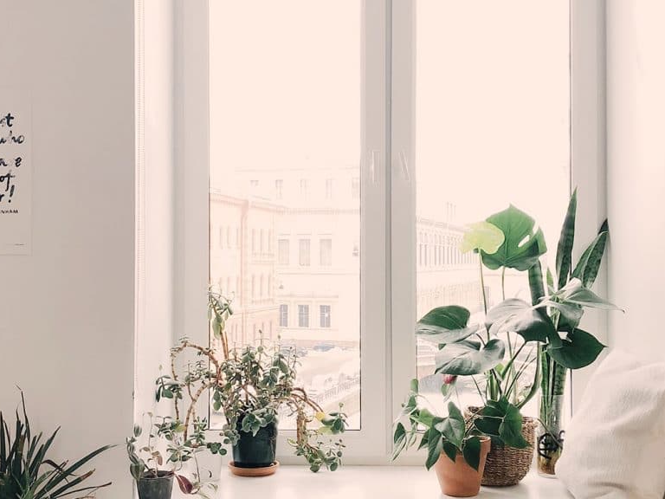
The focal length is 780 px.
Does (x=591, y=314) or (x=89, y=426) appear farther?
(x=591, y=314)

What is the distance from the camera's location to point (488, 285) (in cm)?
232

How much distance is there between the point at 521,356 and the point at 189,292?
99 cm

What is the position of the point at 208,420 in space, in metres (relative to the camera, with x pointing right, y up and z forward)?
(-0.37, -0.50, 2.28)

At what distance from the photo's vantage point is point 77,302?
5.94 feet

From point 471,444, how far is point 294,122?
105 cm

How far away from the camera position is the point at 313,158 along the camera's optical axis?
233 centimetres

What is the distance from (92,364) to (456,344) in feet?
2.92

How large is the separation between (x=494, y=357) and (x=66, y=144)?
113 cm

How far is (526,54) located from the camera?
7.56 feet

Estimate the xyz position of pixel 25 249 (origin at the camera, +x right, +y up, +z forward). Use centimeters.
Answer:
(-72, 0, 180)

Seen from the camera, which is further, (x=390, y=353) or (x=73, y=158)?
(x=390, y=353)

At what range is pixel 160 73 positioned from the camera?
2132 mm

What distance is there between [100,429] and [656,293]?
134cm

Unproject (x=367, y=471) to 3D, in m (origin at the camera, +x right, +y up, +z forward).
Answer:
(0.10, -0.64, 2.24)

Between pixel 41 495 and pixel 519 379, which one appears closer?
pixel 41 495

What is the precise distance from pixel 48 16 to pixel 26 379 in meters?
0.86

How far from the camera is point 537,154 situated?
2.31 meters

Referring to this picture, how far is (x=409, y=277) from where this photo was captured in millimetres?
2288

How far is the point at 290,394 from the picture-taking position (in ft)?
6.90

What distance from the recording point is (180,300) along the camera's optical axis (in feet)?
7.50
